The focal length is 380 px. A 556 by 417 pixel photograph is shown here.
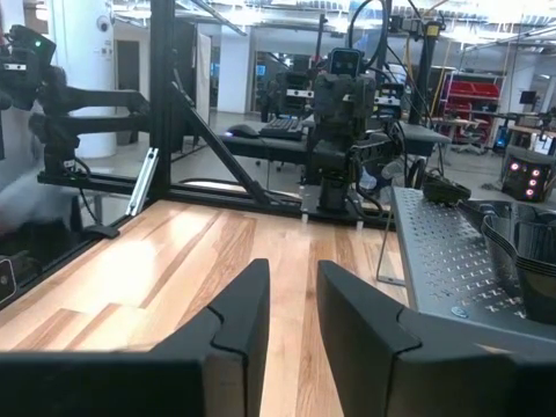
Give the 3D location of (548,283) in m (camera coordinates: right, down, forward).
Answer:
(0.143, 0.040, 0.206)

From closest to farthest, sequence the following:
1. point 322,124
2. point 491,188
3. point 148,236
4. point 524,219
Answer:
point 524,219 < point 148,236 < point 322,124 < point 491,188

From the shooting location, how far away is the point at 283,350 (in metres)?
0.38

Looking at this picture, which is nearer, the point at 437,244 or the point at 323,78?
the point at 437,244

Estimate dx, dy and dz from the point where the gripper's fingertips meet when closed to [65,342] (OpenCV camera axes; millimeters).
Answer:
(-209, 110, 240)

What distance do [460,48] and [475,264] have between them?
183.62 inches

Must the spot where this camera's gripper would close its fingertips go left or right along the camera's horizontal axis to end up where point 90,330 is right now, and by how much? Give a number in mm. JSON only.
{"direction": "left", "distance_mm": 194}

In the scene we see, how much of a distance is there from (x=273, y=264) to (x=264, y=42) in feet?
12.67

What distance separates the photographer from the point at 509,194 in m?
4.66

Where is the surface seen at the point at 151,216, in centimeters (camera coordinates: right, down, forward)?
(-23.2, 1.4, 67.9)

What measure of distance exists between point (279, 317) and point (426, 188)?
0.23 metres

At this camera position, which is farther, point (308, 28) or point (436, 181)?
point (308, 28)

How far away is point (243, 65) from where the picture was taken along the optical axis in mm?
3872

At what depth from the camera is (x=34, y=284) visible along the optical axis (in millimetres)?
430

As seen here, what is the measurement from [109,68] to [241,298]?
411.9cm

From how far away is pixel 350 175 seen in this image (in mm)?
731

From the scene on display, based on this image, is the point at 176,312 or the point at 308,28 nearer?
the point at 176,312

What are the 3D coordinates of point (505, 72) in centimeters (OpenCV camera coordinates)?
(244.1, -146.3, 417.0)

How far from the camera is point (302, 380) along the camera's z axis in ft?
1.14

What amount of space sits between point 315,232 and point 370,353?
2.082ft

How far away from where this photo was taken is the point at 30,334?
0.35 meters

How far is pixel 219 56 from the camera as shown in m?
3.92

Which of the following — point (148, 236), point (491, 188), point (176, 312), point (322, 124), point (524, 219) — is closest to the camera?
point (524, 219)

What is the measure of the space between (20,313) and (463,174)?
445.9cm

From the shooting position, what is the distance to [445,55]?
4.24 meters

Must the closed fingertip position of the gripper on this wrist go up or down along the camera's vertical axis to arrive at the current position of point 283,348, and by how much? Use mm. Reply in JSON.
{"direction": "down", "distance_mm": 124}

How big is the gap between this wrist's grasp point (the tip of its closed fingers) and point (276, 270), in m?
0.44
